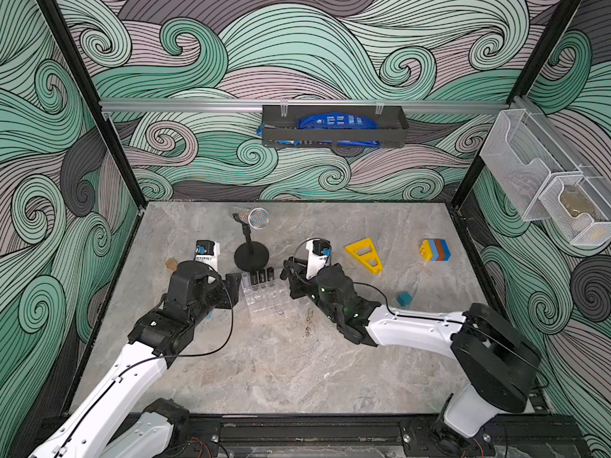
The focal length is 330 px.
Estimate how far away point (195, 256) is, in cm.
65.4
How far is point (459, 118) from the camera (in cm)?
102.4
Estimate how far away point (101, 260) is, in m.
1.018
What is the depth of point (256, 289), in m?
0.964
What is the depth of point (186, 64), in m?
0.906
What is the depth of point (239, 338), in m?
0.906
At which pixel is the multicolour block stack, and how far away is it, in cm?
(429, 249), 106.5 cm
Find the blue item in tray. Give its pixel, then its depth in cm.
(328, 121), 94.5 cm
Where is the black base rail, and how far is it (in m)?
(201, 433), 0.736 m
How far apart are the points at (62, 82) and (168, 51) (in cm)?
27.9
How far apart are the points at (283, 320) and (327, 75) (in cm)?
69.4
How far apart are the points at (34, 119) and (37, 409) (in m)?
0.653
